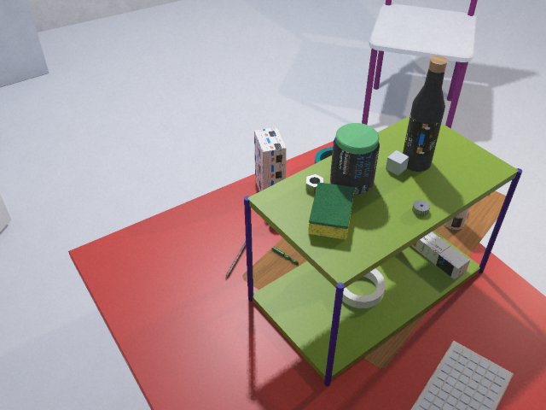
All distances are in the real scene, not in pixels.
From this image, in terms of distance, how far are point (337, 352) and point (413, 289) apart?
0.246 m

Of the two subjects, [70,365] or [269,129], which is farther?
[70,365]

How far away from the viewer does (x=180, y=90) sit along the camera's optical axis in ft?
10.020

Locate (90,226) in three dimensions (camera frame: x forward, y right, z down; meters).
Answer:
(2.337, -0.732, 0.087)

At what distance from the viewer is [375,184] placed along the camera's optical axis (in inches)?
44.69

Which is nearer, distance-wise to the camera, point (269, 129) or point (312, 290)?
point (312, 290)

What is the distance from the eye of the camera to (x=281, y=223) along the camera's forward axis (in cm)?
105.7

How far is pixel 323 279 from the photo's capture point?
134.1 cm

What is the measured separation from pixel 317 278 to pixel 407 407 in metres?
0.347

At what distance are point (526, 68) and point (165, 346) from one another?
9.130 feet

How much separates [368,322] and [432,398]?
20.4cm

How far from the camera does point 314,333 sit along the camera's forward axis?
1.236 metres

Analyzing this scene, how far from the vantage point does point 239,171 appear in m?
2.588

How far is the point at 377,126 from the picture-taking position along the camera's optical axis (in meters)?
2.832

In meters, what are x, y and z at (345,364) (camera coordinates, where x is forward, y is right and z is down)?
(1.183, 0.148, 0.322)

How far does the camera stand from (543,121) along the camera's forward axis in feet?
9.409
